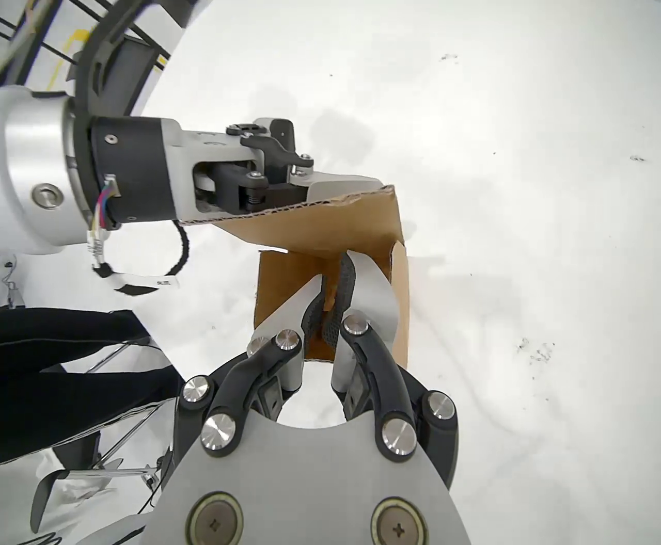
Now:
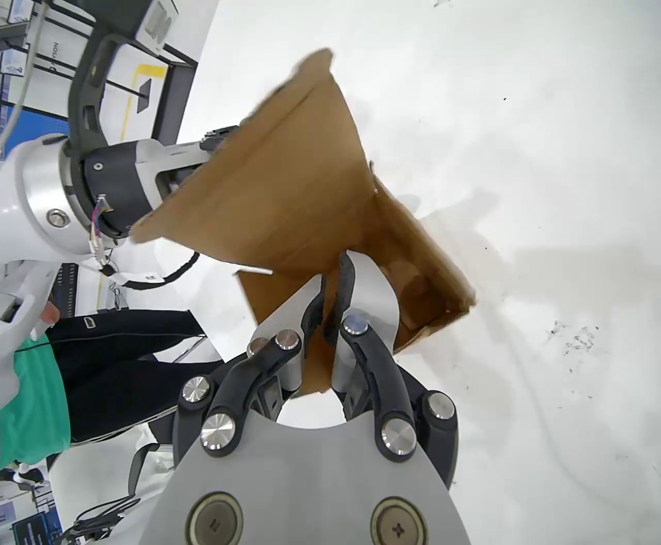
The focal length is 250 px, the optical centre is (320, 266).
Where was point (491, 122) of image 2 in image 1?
[481, 169]
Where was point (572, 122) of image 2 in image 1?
[544, 180]
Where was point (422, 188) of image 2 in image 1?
[419, 216]
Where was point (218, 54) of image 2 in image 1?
[206, 41]
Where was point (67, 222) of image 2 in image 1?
[59, 202]
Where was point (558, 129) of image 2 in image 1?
[533, 184]
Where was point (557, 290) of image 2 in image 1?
[525, 312]
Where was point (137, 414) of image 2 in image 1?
[44, 437]
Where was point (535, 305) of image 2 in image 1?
[507, 324]
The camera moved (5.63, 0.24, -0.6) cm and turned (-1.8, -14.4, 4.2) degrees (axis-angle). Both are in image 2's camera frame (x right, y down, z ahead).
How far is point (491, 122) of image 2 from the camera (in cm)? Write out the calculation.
Match in image 1: (481, 169)
Lens distortion: too large to triangulate
Estimated depth ~ 17.0 cm
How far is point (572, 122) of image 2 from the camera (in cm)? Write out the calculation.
Match in image 1: (544, 180)
Lens distortion: too large to triangulate
Estimated depth ~ 14.2 cm
